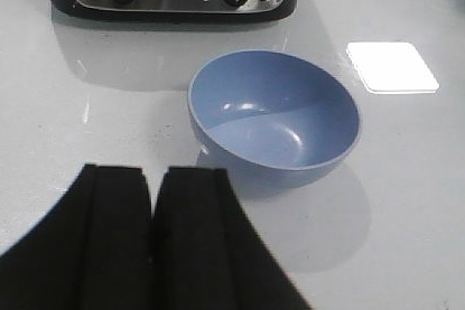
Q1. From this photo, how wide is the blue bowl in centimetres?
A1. About 13.2 centimeters, judging by the image.

